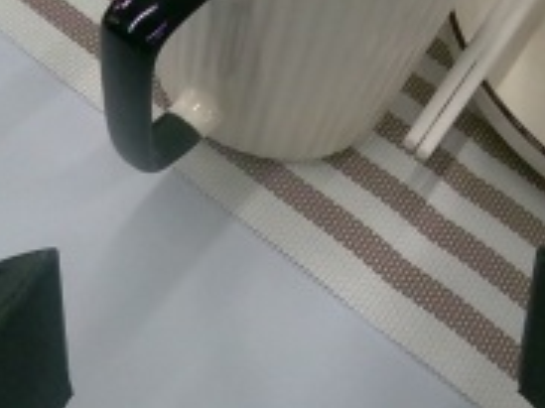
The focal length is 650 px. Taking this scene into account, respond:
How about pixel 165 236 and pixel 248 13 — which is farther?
pixel 165 236

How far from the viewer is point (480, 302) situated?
0.205 metres

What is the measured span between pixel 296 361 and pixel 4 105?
12.3 centimetres

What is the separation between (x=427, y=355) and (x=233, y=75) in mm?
99

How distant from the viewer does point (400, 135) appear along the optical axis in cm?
23.2

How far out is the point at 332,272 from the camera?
7.85 inches

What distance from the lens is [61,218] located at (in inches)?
7.52

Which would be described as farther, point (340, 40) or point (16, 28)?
point (16, 28)

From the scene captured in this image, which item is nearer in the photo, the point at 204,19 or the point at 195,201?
the point at 204,19

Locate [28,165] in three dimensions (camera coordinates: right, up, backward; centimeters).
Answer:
(-7.6, 1.2, -19.8)

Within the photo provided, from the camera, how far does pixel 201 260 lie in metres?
0.194

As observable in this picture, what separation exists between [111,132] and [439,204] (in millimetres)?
116

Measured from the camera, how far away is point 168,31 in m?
0.131

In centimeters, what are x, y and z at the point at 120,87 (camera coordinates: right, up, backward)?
(-3.2, 2.4, -13.7)

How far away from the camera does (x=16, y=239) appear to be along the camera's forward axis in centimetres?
18.5

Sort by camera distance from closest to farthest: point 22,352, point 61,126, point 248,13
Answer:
point 22,352 → point 248,13 → point 61,126

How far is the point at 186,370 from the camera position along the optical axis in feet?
0.579

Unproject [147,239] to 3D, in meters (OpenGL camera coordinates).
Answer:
(-0.038, -0.011, -0.193)

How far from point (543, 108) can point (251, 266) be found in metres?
0.125

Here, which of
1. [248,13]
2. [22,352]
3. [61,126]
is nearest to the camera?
[22,352]

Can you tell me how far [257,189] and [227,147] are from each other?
18 mm

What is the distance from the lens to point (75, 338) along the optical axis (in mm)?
175
